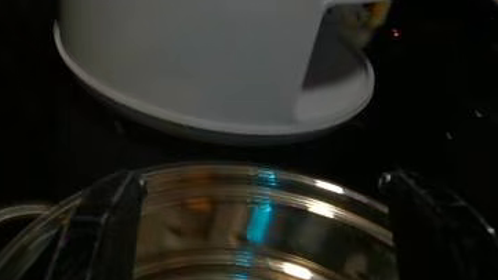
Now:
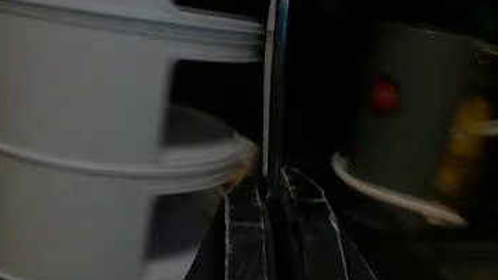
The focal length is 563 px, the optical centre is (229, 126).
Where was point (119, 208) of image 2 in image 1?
[283, 19]
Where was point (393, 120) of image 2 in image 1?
out of view
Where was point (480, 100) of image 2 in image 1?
out of view
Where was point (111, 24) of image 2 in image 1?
out of view
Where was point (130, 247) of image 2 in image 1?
[292, 68]
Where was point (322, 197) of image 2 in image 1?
on the gripper
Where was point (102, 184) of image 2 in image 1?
out of view
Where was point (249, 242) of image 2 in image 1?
on the gripper
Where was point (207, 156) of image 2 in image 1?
out of view
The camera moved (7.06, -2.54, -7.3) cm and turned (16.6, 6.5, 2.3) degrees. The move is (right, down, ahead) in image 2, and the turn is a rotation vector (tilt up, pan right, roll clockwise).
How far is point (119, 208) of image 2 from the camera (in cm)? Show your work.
Match in image 1: (283, 19)
Lens distortion: small
Without the rotation = (283, 19) rotated by (-16.6, -6.5, -2.3) degrees = (217, 183)
Shift in x = 217 - 119 = 98 px
Pixels from centre = 217 - 229 = -12 px
Depth = (focal length * move right - pixels from centre * move ahead) / shift = (563 * 7.06 - (-12) * (-7.3)) / 98 = (3974.78 - 87.6) / 98 = 3887.18 / 98 = 39.7 cm
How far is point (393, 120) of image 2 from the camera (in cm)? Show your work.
Match in image 1: out of view, so can't triangulate
Estimated depth ~ 61.4 cm
